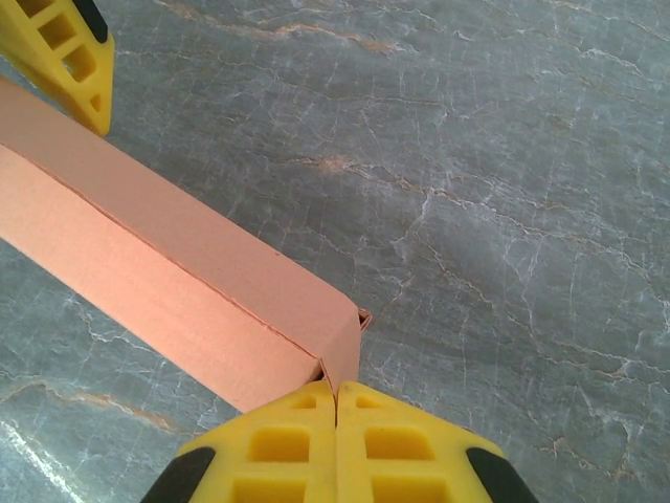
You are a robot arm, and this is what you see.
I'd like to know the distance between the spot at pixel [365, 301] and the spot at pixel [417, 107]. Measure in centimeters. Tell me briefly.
About 13 centimetres, straight-line.

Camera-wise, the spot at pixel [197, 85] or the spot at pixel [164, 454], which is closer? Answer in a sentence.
That's the spot at pixel [164, 454].

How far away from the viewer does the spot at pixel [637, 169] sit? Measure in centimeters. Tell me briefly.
26 centimetres or so.

